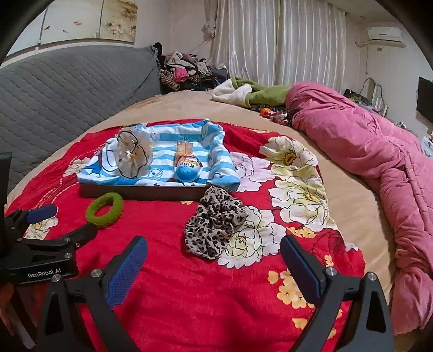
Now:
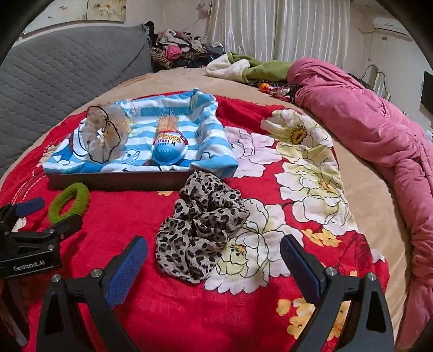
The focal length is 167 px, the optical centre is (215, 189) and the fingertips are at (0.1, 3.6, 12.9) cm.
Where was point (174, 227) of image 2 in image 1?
[197, 222]
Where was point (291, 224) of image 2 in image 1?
[278, 223]
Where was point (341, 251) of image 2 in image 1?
[315, 240]
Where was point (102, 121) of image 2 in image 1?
[131, 144]
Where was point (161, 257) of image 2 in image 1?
[189, 241]
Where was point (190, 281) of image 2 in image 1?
[208, 258]
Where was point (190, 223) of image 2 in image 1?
[208, 219]
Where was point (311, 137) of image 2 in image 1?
[299, 159]
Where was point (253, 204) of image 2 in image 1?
[251, 209]
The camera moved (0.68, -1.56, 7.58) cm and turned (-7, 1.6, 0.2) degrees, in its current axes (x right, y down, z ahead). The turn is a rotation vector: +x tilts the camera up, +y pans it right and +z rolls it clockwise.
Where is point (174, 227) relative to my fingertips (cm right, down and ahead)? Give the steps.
Match in image 1: (197, 222)
Lens distortion: small
Without the rotation = (197, 222) rotated by (7, -1.6, -0.2) degrees = (193, 201)
Parallax in y = 201 - 227 = -26 px
Pixels from centre = 201 - 189 = 12 px
Depth = (focal length * move down - pixels from centre * move ahead) / parallax = (167 * (-1.56) - 12 * 7.58) / (-26) = (-260.52 - 90.96) / (-26) = -351.48 / (-26) = 13.5 cm
Right of the camera: about -3.5 cm
Down from the camera: about 3.2 cm
From the fingertips = (right, down, depth) - fingertips = (-3.5, 3.2, 13.5) - (0.1, 3.6, 12.9) = (-3.6, -0.4, 0.6) cm
Is that point where the fingertips would close? maybe
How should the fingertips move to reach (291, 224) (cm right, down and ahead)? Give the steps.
Match in image 1: (278, 223)
Lens distortion: small
Without the rotation = (278, 223) rotated by (7, -1.6, -0.2) degrees = (272, 202)
Parallax in y = 202 - 224 = -22 px
Pixels from centre = 202 - 189 = 13 px
Depth = (focal length * move down - pixels from centre * move ahead) / parallax = (167 * (-1.56) - 13 * 7.58) / (-22) = (-260.52 - 98.54) / (-22) = -359.06 / (-22) = 16.3 cm
Right of the camera: about 8.2 cm
Down from the camera: about 3.8 cm
From the fingertips = (right, down, depth) - fingertips = (8.2, 3.8, 16.3) - (0.1, 3.6, 12.9) = (8.1, 0.2, 3.4) cm
Is that point where the fingertips would close? no
